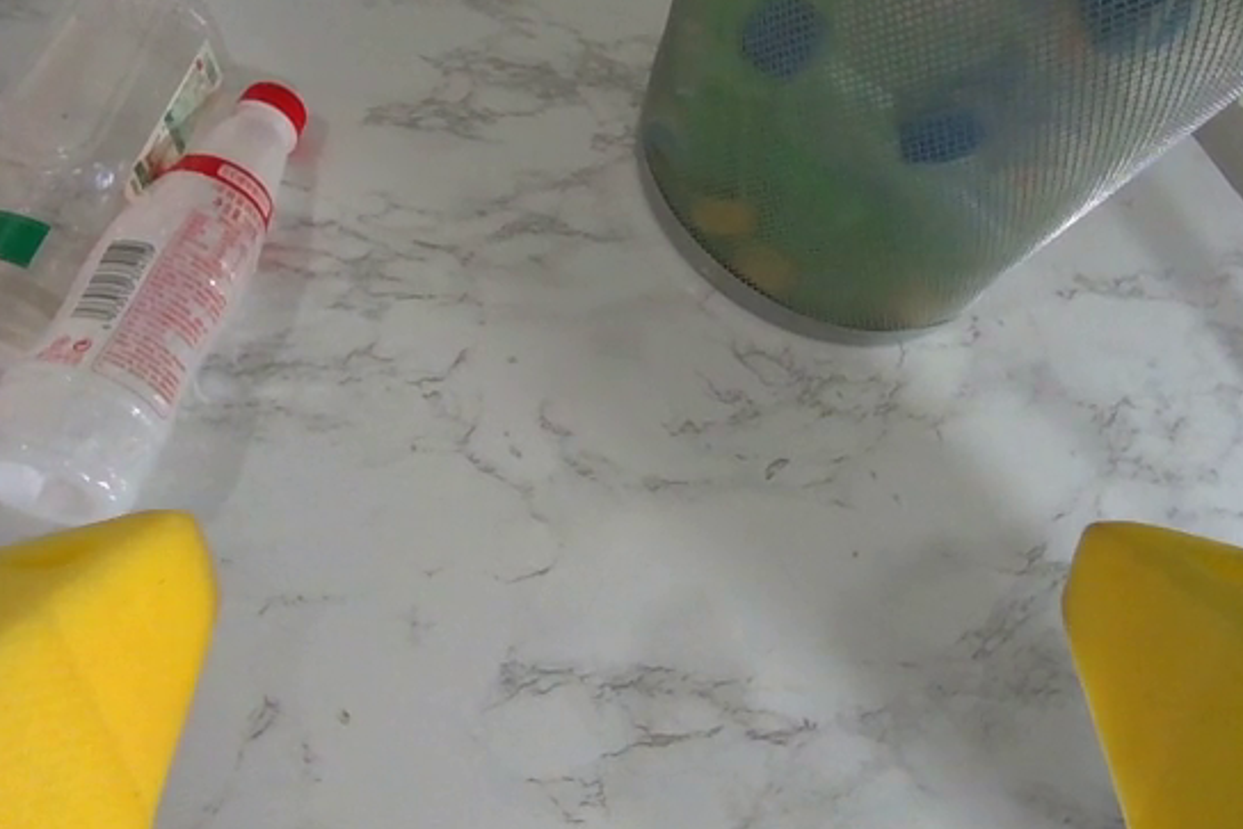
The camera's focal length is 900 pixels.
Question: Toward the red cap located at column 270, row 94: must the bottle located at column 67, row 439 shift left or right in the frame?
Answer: right

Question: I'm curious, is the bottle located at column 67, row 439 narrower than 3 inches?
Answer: yes

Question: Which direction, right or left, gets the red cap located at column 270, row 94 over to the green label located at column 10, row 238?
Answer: left

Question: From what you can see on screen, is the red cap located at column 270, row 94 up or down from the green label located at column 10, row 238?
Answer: up

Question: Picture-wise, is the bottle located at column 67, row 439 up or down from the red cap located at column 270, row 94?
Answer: down

